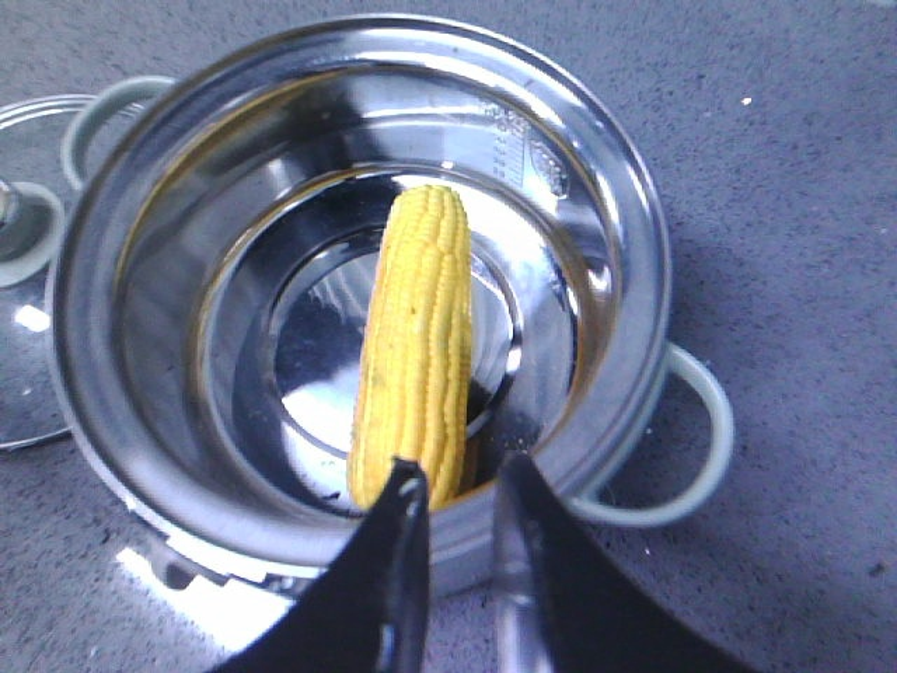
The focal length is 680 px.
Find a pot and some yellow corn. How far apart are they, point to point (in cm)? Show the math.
Pot: pixel (624, 198), depth ≈ 26.6 cm
Yellow corn: pixel (412, 338), depth ≈ 27.7 cm
Offset in the image plane ≈ 9.9 cm
Depth offset = 27.7 - 26.6 = 1.1 cm
Total distance = √(offset in the image plane² + depth offset²) = √(9.9² + 1.1²) = 10.0 cm
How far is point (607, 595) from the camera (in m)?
0.074
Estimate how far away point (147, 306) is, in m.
0.295
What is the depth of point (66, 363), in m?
0.253
